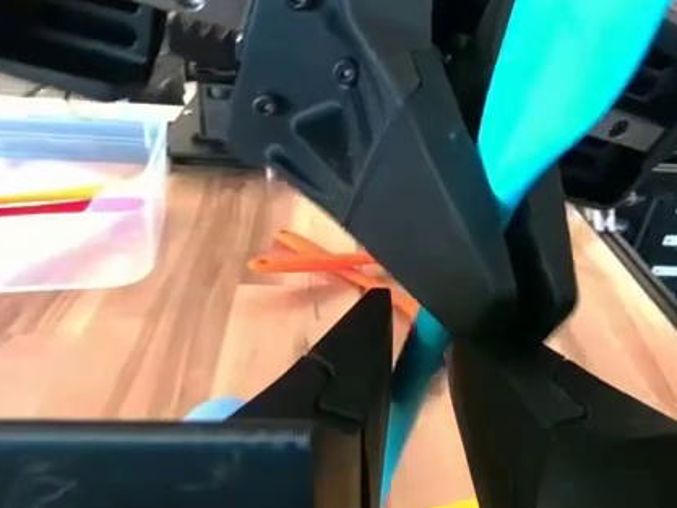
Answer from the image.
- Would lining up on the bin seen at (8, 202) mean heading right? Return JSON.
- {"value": false}
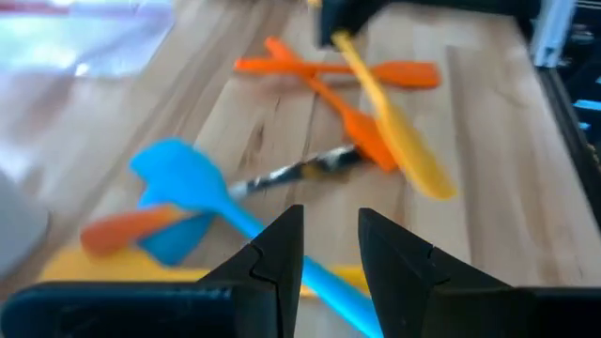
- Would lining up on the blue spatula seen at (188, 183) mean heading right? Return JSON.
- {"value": false}
